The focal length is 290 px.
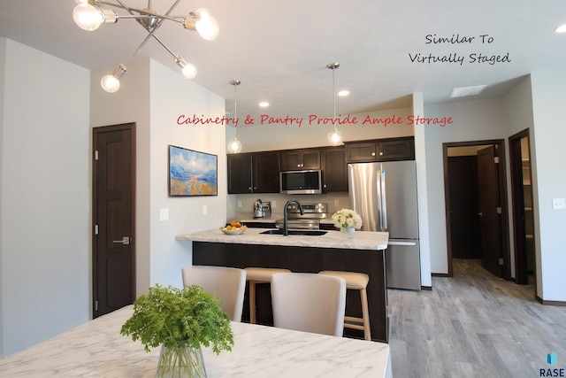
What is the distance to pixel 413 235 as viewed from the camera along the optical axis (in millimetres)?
3961

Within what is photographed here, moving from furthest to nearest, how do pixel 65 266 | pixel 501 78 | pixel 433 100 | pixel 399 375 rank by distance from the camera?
pixel 433 100 → pixel 501 78 → pixel 65 266 → pixel 399 375

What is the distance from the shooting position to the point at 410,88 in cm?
383

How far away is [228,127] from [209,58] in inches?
113

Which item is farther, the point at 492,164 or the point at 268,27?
the point at 492,164

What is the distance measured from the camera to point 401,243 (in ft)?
13.1

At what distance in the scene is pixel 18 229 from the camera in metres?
2.54

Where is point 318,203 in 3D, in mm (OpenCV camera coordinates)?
(644, 254, 5254)

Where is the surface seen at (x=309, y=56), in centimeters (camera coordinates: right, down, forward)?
(26, -132, 290)

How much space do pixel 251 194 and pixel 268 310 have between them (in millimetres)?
3045

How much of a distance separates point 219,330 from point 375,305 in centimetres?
201

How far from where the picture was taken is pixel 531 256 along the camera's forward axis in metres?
4.49

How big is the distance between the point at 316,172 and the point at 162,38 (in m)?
3.10

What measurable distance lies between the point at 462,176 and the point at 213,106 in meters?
4.97

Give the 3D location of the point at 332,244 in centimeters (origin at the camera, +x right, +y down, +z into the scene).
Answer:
(41, 46, 242)

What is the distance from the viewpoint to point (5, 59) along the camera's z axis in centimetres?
249

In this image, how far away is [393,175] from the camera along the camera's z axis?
4055 millimetres

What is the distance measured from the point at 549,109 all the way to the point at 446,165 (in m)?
1.39

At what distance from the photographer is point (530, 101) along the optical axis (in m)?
3.50

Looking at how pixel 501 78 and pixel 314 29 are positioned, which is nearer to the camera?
pixel 314 29

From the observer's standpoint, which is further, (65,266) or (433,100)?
(433,100)

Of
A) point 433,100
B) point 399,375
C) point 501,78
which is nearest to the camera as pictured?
point 399,375

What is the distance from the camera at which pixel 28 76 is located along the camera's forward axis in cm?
266
